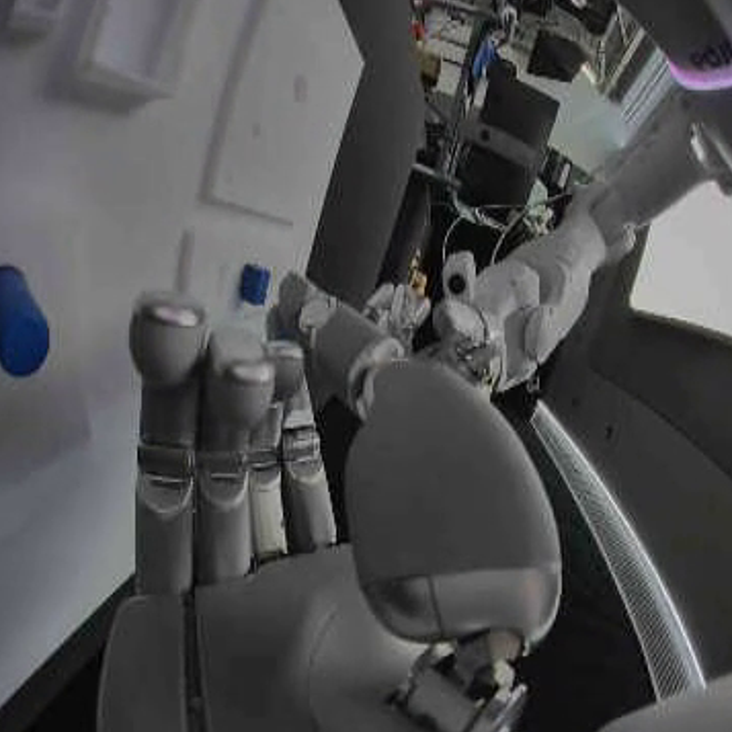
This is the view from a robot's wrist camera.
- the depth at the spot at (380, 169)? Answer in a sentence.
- From the lens, the spot at (380, 169) is about 40.7 cm away.
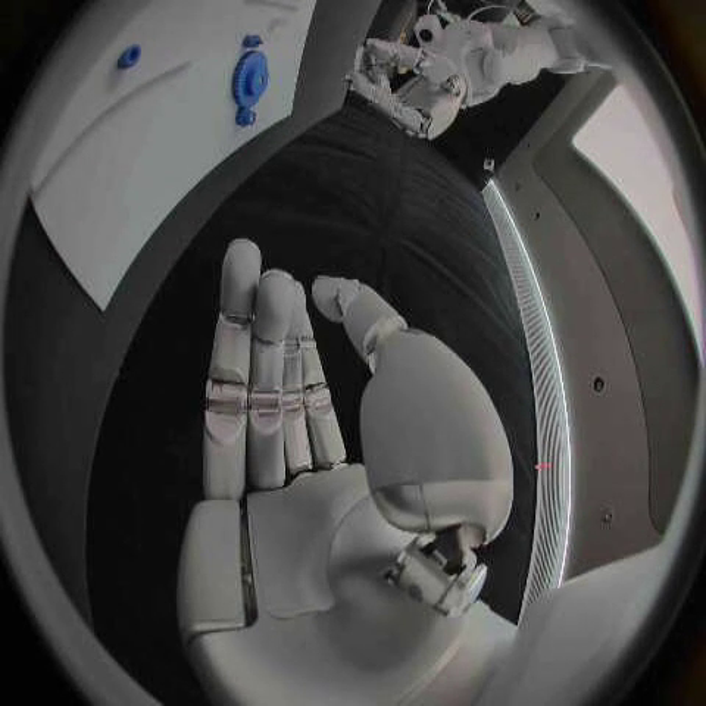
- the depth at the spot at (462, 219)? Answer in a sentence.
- From the lens, the spot at (462, 219) is about 156.8 cm away.
